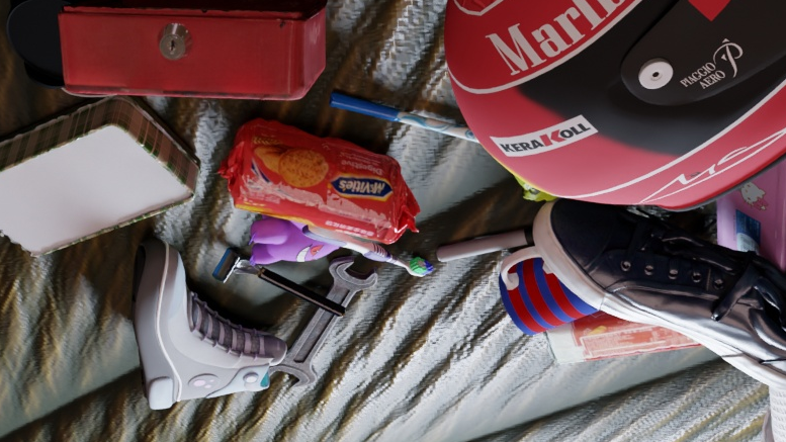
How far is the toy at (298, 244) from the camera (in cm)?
86.8
